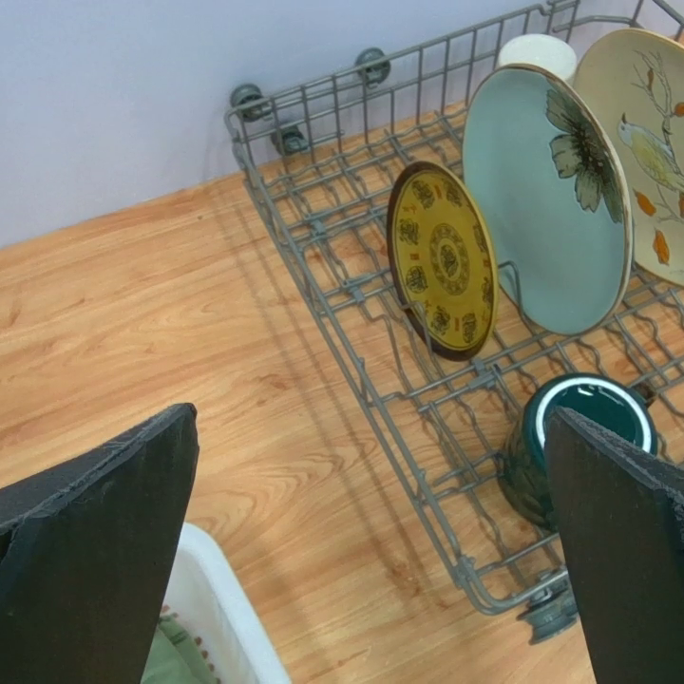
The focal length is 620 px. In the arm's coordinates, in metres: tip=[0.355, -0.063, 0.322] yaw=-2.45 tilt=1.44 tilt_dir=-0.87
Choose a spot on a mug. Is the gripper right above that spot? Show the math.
Mug: at (524, 466)
Spot straight below the gripper: (398, 623)
Gap right in the image ≈ 0.083 m
Gap up in the image ≈ 0.082 m
Image right, in the arm's axes = (cos(yaw), sin(yaw)) = (cos(-2.45), sin(-2.45)) = (-0.770, -0.638)
Image up, in the arm's axes = (-sin(yaw), cos(yaw)) = (0.638, -0.770)
Move = gap right × image right + gap up × image up = 0.083 × (-0.770, -0.638) + 0.082 × (0.638, -0.770) = (-0.012, -0.116) m
Target = tip + move = (0.355, -0.063) + (-0.012, -0.116) = (0.343, -0.179) m
Distance to move = √((-0.012)² + (-0.116)²) = 0.117 m
Lined up (within 0.02 m)? 0.117 ≥ 0.02, so no
